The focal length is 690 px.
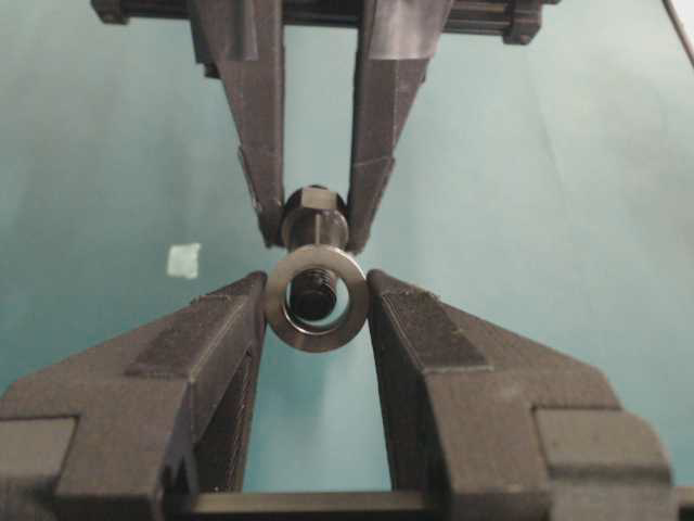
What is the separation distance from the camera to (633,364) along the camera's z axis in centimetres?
30.0

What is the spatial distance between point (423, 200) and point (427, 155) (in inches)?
1.19

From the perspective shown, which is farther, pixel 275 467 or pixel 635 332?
pixel 635 332

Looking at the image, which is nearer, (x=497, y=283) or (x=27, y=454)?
(x=27, y=454)

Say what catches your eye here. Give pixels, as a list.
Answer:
- ring (316, 338)

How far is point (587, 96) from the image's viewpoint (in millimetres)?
407

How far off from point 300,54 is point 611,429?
32.8cm

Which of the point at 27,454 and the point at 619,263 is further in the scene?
the point at 619,263

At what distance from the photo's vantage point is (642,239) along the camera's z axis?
0.346m

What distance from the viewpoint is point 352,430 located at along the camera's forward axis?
0.255 meters

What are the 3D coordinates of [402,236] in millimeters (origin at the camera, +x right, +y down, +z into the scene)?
(31, -9, 315)

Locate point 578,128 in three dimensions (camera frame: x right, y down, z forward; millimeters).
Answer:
(138, -72, 388)

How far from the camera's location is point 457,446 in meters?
0.071

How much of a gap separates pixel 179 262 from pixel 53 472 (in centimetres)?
21.8

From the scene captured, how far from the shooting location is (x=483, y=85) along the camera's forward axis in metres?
0.391

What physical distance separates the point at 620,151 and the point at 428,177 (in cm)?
12.3

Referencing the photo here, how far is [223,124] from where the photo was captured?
1.084 feet

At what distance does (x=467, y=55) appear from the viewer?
0.403m
